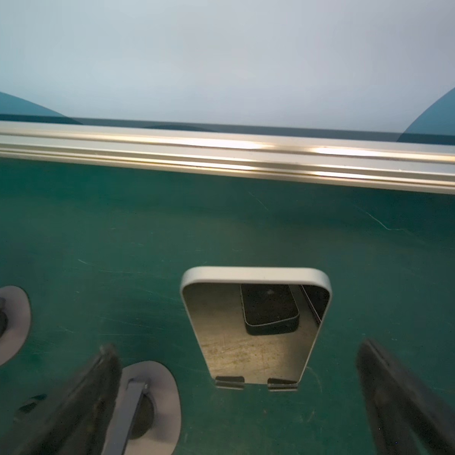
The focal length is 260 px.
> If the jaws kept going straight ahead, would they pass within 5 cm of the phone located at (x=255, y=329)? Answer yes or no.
yes
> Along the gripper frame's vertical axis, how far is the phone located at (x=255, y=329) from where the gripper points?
3.3 cm down
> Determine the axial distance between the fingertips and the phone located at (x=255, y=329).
3.7 cm
